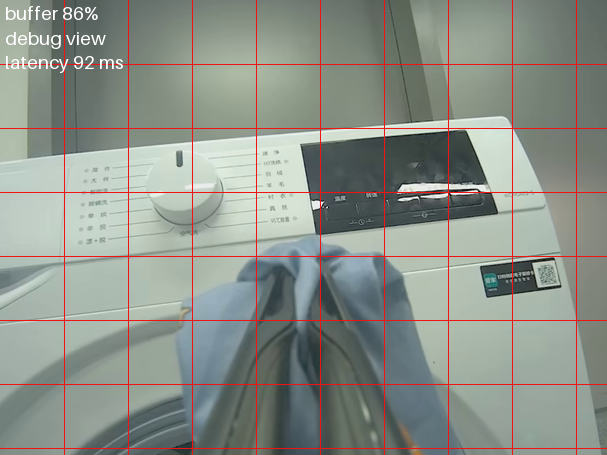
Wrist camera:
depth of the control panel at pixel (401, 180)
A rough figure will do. 0.3 meters
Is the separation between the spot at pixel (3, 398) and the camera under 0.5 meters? yes
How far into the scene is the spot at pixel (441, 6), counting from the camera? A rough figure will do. 1.3 meters
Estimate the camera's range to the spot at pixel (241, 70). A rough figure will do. 1.3 meters
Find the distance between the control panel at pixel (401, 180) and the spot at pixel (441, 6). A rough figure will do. 1.4 meters
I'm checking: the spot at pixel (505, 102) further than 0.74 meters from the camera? yes
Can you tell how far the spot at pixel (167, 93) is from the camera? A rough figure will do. 1.3 meters
